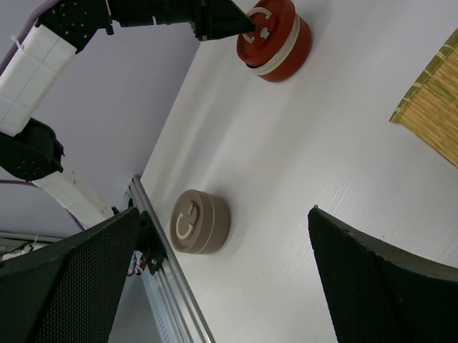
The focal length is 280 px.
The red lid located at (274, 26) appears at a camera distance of 43 cm.
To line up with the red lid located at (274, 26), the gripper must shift right.
